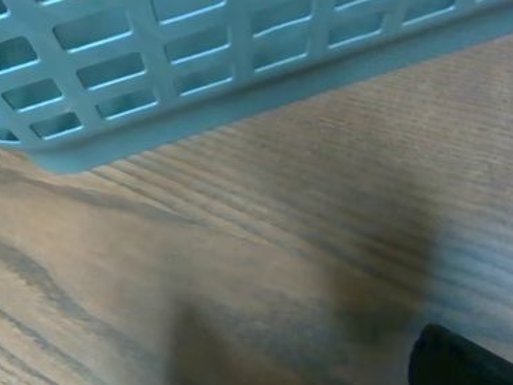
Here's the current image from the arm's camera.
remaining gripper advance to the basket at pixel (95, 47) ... 97 mm
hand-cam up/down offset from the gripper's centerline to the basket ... Up: 48 mm
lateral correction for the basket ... Left
